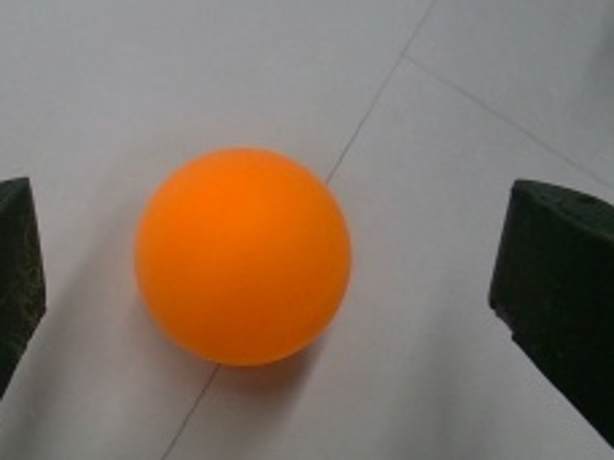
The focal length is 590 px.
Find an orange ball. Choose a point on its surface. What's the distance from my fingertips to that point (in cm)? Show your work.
Where the fingertips would meet: at (257, 238), depth ~ 10.8 cm
Orange ball: at (246, 256), depth ~ 9.2 cm
Forward = object depth - fingertip depth = 9.2 - 10.8 = -1.6 cm
Right of the fingertips ~ -0.2 cm
Down from the fingertips ~ 0.4 cm
Straight-line distance = sqrt(forward**2 + right**2 + down**2) = sqrt((-1.6)**2 + (-0.2)**2 + 0.4**2) = 1.7 cm
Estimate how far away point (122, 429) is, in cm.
11.5
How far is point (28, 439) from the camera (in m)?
0.11
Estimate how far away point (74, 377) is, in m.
0.12
